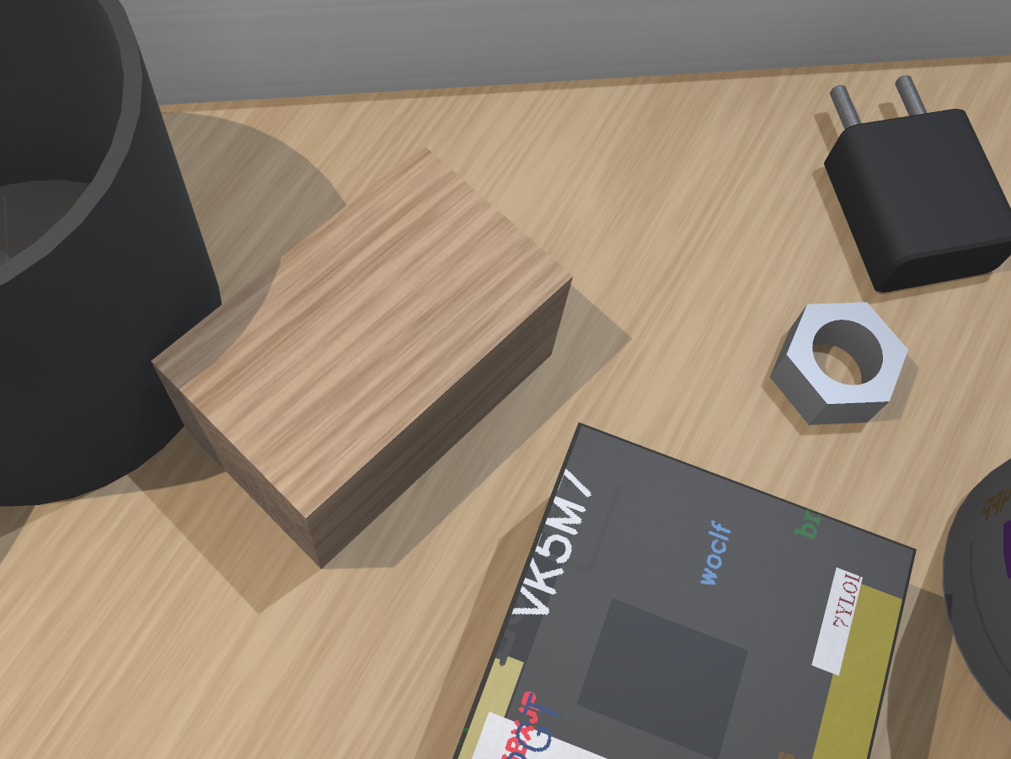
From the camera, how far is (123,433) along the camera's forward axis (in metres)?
0.235

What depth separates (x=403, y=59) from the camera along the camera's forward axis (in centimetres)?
28.7

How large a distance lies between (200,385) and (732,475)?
0.123m

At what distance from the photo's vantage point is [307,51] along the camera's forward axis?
0.279 meters

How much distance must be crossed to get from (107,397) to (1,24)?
0.078 m

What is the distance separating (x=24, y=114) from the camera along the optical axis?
25.1 cm

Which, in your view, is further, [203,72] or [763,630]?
[203,72]

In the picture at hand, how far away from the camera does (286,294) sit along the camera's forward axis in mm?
228

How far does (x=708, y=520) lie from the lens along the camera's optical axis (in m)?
0.207

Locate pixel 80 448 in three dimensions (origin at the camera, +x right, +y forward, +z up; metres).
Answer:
(-0.087, 0.228, -0.014)

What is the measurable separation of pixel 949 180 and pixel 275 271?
0.167 meters

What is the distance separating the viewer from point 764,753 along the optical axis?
0.192 m

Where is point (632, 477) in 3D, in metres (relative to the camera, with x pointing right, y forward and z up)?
(0.024, 0.210, -0.018)

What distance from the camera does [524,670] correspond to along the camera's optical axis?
0.637 ft

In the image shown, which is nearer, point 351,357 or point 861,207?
point 351,357

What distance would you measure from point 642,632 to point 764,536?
30 mm

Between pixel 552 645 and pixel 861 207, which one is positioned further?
pixel 861 207

